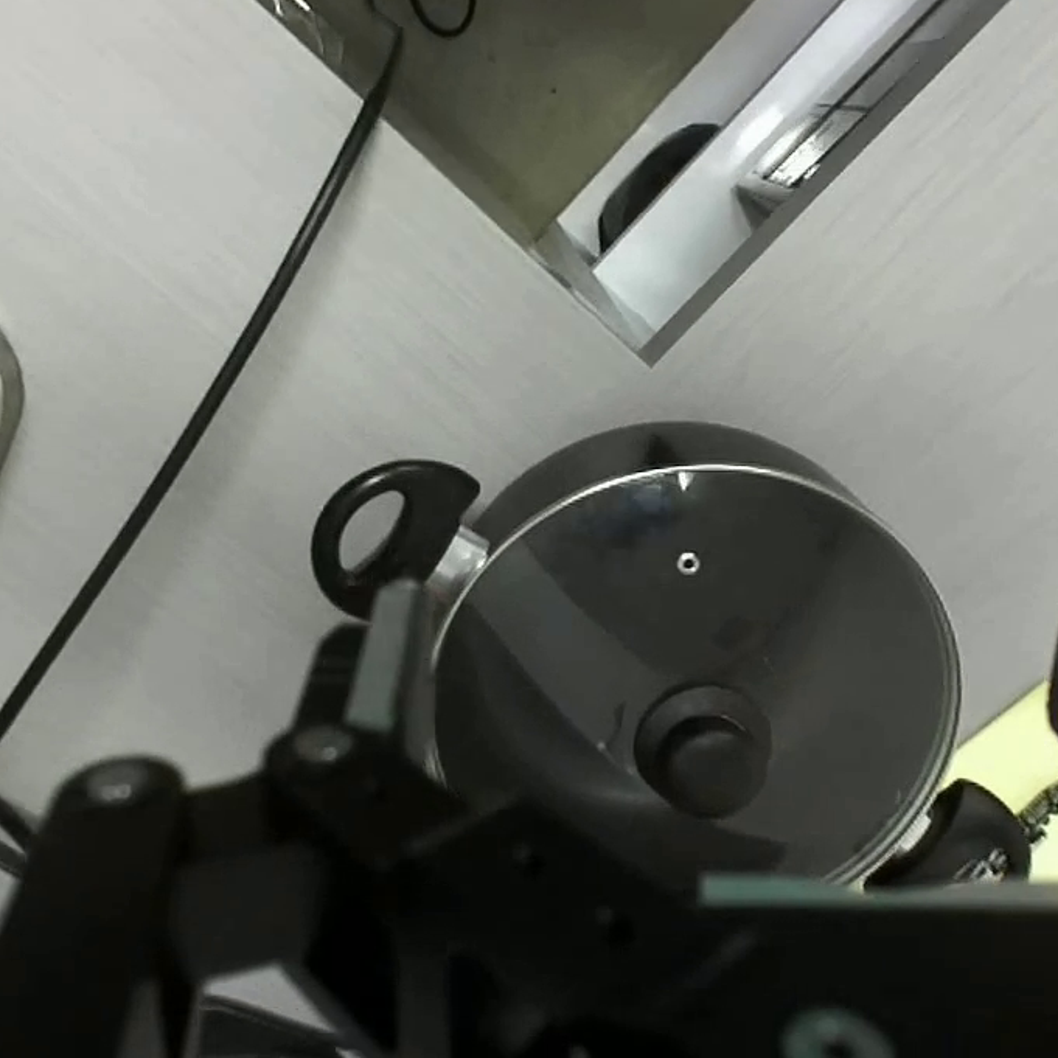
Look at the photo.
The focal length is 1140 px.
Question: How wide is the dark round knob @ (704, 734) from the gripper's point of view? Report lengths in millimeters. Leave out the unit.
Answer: 57

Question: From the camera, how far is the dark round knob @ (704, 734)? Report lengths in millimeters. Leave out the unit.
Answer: 487

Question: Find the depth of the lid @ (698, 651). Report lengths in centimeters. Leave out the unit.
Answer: 52.4

